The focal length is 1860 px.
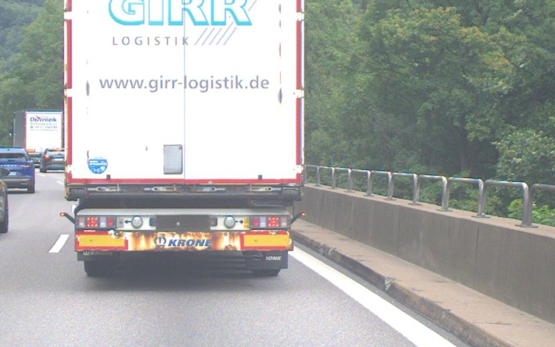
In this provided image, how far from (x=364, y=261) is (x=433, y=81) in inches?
1205

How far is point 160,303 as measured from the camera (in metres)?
18.8

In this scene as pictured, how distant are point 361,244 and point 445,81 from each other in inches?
1059

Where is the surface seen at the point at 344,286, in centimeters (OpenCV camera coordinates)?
(76, 128, 2138)

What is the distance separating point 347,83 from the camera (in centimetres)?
7008

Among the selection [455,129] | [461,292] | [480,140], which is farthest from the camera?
[455,129]

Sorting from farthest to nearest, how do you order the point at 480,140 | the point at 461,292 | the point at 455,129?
1. the point at 455,129
2. the point at 480,140
3. the point at 461,292

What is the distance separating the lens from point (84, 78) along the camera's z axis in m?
19.1

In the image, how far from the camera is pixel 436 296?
17.9m

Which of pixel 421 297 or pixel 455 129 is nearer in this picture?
pixel 421 297

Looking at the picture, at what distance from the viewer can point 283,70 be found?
19.2 meters

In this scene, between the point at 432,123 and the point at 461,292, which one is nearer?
the point at 461,292

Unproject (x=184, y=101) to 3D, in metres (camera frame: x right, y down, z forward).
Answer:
(-0.95, -0.74, 19.16)

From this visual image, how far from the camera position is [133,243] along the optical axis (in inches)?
764

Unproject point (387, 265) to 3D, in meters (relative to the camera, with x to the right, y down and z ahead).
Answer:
(1.33, 1.10, 22.66)

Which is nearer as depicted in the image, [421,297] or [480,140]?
[421,297]

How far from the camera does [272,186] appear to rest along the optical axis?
19183mm

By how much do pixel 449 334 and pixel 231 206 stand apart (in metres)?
7.40

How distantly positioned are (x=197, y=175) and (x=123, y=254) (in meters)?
1.11

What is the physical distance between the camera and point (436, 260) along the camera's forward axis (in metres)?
22.6

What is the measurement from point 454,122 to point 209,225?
40.6 metres

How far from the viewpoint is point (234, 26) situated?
19164 mm

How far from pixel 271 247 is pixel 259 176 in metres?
0.77
